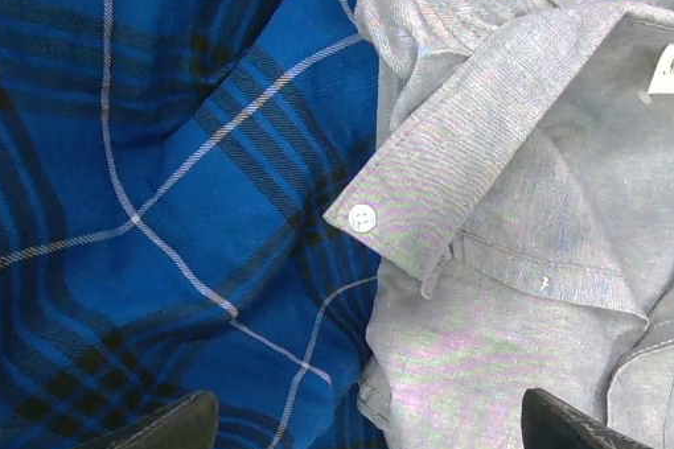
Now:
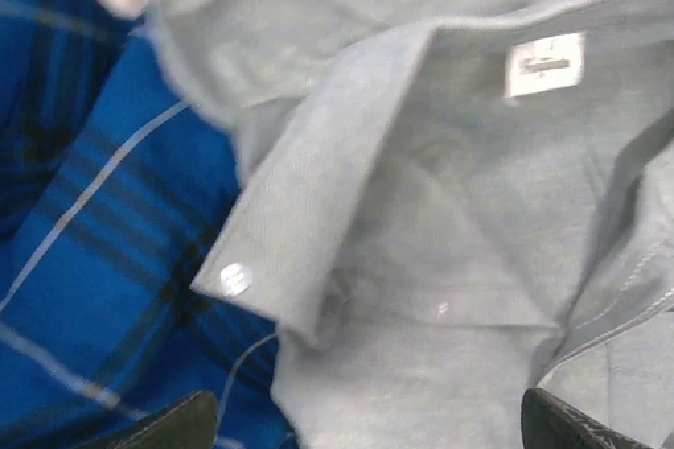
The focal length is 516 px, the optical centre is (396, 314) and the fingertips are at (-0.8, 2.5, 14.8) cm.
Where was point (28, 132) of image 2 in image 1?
[197, 45]
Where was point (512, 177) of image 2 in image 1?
[620, 172]
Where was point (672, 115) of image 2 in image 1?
out of view
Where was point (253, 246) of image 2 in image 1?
[386, 190]
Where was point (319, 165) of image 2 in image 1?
[473, 123]
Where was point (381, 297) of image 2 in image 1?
[485, 261]
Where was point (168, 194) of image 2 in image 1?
[315, 128]
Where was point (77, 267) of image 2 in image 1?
[223, 180]
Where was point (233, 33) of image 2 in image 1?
out of view
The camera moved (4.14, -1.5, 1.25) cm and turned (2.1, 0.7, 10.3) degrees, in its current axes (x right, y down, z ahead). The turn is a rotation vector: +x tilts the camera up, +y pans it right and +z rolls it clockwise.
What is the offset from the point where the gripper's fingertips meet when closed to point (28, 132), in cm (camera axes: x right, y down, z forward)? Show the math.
Same point in image 1: (197, 45)
Lens distortion: small
Corrected for the turn = (197, 45) rotated by (-2.1, -0.7, -10.3) degrees = (150, 107)
Parallax in x = 150 - 28 = 122 px
Pixels from centre = 150 - 396 = -246 px
Depth = (focal length * move right - pixels from centre * move ahead) / parallax = (516 * 4.14 - (-246) * 1.25) / 122 = (2136.24 - (-307.5)) / 122 = 2443.74 / 122 = 20.0 cm
Right of the camera ≈ -14.5 cm
Down from the camera ≈ -7.2 cm
From the fingertips = (right, down, depth) - fingertips = (-14.5, -7.2, 20.0) - (-0.8, 2.5, 14.8) = (-13.7, -9.7, 5.2) cm
Between the fingers? no
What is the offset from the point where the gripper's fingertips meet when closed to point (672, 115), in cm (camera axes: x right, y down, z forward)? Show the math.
Same point in image 1: out of view, so can't triangulate
Estimated depth ≈ 26.7 cm
Right of the camera ≈ 14.4 cm
Down from the camera ≈ -10.5 cm
From the fingertips = (right, down, depth) - fingertips = (14.4, -10.5, 26.7) - (-0.8, 2.5, 14.8) = (15.2, -13.0, 11.9) cm
Between the fingers? no
